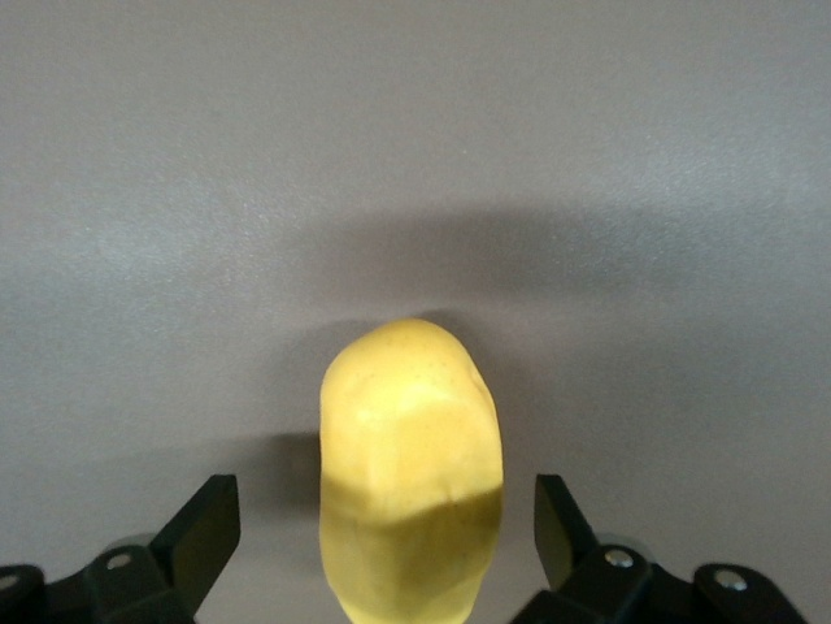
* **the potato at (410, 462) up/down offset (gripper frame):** up: 31 millimeters
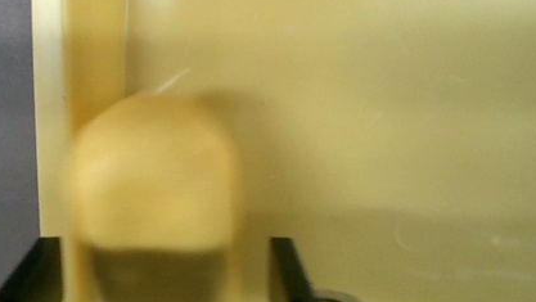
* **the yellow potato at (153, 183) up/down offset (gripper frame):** up: 33 millimeters
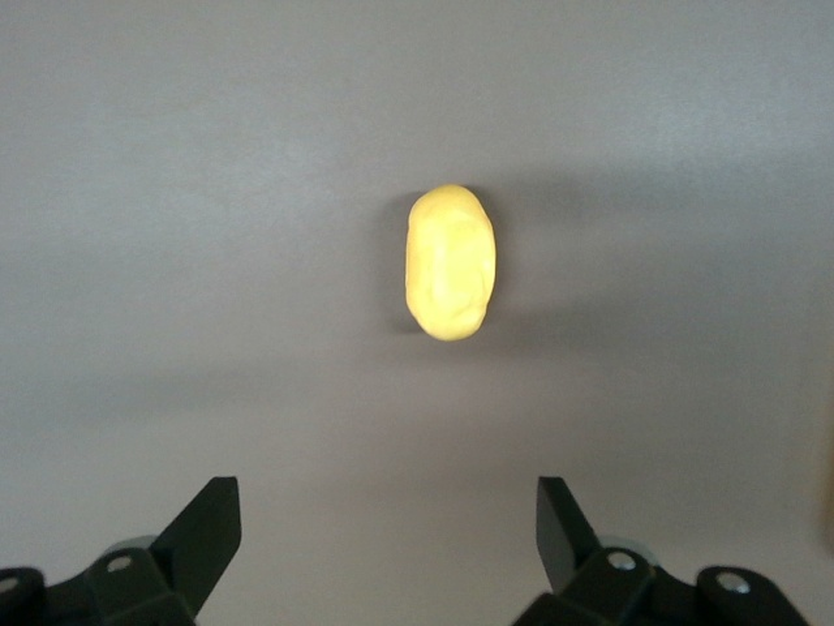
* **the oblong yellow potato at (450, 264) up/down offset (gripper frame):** up: 81 millimeters
